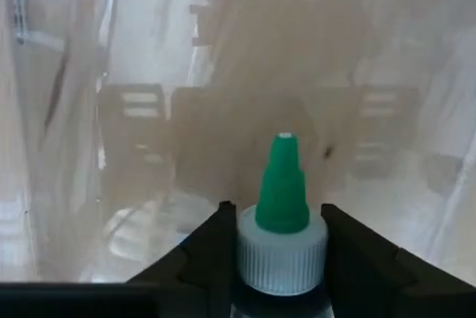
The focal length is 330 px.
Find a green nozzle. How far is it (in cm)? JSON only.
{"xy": [280, 187], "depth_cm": 8.7}
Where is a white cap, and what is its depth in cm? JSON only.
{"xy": [280, 255], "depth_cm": 8.3}
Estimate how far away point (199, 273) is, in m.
0.06
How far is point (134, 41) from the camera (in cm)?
9.1
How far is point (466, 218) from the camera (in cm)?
10.7
